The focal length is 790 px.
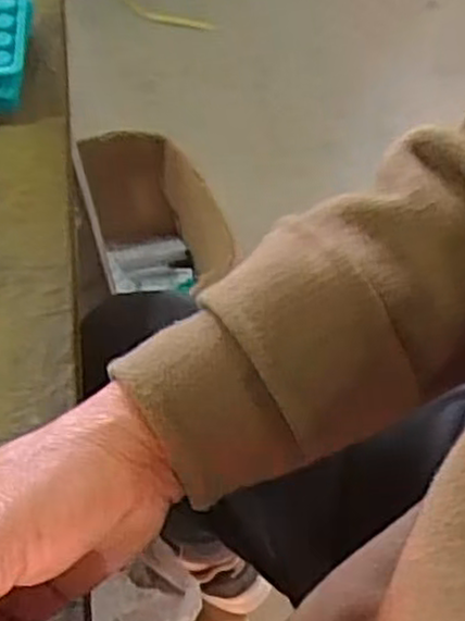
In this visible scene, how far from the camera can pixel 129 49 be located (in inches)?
60.92

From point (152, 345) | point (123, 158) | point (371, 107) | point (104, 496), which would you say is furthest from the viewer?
point (371, 107)

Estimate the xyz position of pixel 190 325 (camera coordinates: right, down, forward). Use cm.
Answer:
(-1.6, 0.6, 30.0)

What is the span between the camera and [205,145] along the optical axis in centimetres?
143.8

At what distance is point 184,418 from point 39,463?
0.175 feet

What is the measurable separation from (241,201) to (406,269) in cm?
110.3

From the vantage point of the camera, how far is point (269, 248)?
0.32 meters

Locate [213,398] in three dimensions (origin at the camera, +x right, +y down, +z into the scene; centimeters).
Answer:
(-0.7, 3.2, 28.6)

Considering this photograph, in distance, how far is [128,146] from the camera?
1.07 meters

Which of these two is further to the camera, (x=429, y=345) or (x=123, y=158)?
(x=123, y=158)

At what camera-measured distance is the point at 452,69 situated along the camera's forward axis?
158.1 cm

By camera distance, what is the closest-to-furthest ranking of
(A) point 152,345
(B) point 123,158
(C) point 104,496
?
(C) point 104,496 < (A) point 152,345 < (B) point 123,158

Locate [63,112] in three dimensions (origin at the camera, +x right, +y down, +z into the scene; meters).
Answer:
(-0.104, -0.119, 0.500)

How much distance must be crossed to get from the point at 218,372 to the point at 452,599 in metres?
0.11

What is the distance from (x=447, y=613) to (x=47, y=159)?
0.35 metres

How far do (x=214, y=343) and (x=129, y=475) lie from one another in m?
0.06

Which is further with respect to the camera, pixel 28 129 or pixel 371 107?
pixel 371 107

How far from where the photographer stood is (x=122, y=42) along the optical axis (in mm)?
1553

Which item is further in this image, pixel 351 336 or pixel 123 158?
pixel 123 158

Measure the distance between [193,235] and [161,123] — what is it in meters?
0.44

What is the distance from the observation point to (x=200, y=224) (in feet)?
3.40

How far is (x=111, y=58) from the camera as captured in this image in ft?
5.02

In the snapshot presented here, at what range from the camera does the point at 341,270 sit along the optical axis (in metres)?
0.30
